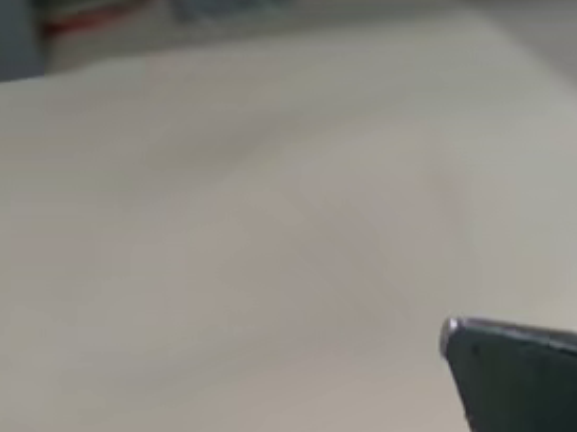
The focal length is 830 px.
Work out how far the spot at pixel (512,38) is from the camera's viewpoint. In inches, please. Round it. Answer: 16 in
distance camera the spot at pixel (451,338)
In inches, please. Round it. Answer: 4 in
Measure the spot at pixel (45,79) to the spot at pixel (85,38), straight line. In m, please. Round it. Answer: 0.03 m
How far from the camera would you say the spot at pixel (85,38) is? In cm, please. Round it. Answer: 40 cm
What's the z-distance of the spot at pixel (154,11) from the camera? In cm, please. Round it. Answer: 41 cm
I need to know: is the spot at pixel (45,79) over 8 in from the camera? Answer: Yes
